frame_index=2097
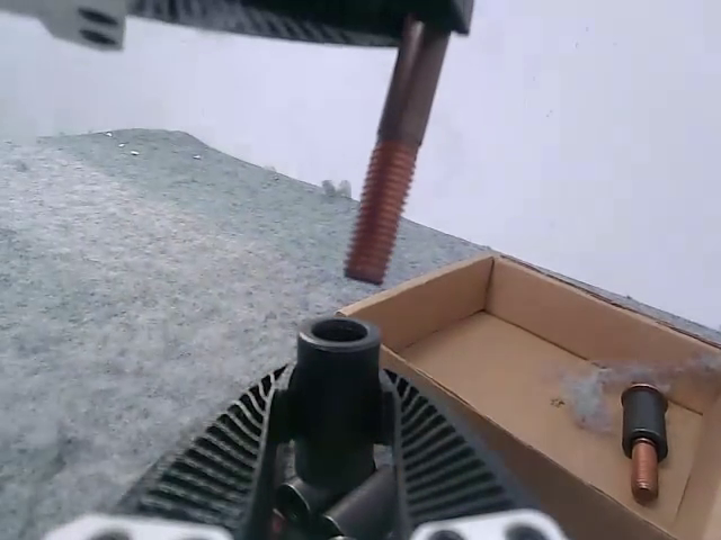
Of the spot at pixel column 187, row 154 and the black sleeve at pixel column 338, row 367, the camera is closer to the black sleeve at pixel column 338, row 367.
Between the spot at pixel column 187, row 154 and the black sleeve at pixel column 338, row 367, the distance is 23.8 inches.
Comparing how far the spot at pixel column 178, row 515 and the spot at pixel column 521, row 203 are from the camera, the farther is the spot at pixel column 521, row 203.
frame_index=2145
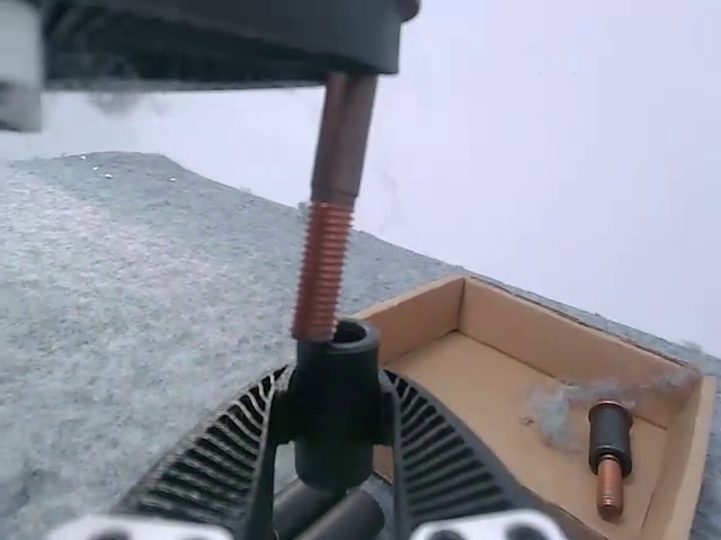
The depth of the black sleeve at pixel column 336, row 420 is 4.4 inches.
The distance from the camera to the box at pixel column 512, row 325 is 13.2 inches.
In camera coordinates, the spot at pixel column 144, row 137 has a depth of 29.1 inches.
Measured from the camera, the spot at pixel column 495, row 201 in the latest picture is 18.7 inches away.
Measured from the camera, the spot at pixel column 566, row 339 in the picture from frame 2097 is 12.6 inches away.
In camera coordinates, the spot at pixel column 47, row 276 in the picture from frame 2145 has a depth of 13.9 inches.
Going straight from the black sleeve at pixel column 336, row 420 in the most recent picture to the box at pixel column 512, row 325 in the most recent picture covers 9.7 inches.
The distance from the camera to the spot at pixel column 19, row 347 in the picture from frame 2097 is 9.9 inches.
